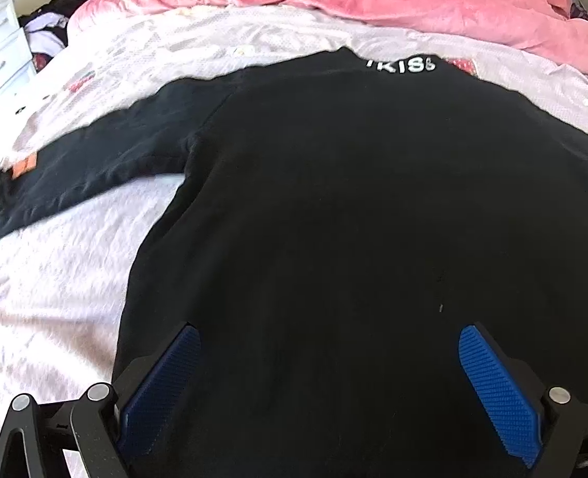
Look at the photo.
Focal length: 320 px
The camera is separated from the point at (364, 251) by 19.4cm.
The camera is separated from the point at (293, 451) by 12.6cm.
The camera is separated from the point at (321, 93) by 29.7cm.
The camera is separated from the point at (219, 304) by 16.9cm.
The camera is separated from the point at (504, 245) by 19.2cm.
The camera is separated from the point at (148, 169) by 24.8cm.
